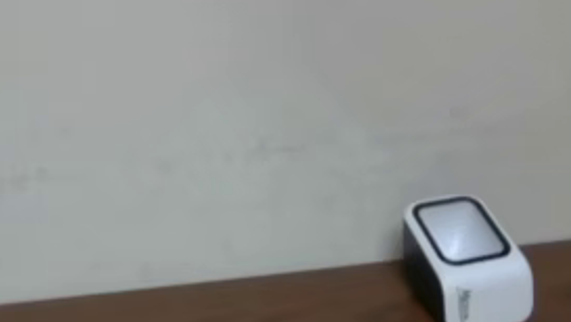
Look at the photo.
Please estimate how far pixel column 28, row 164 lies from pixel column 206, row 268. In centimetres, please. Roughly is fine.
Just about 21 cm.
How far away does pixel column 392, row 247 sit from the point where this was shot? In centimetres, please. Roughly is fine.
Depth: 74 cm.
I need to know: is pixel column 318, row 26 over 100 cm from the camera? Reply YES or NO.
NO
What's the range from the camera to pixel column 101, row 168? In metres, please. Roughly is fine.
Roughly 0.66 m.
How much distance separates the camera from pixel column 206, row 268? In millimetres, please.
Looks like 718 mm.
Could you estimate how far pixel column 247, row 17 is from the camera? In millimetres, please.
631 mm, roughly.
